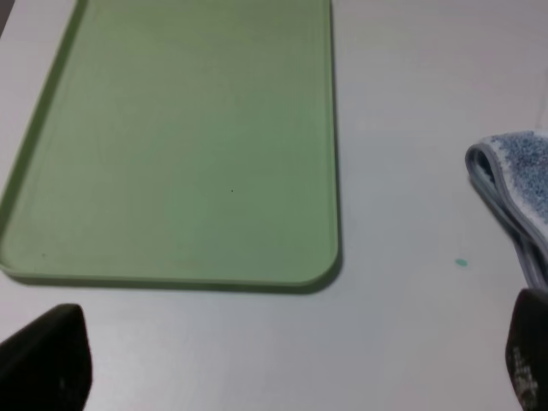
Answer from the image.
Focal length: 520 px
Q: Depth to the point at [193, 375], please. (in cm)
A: Approximately 35.2 centimeters.
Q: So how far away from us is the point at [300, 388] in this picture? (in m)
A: Close to 0.349 meters.
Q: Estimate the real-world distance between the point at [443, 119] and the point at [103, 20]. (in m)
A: 0.367 meters or so.
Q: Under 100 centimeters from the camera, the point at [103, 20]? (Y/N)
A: Y.
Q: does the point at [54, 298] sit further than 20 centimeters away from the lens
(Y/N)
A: Y.
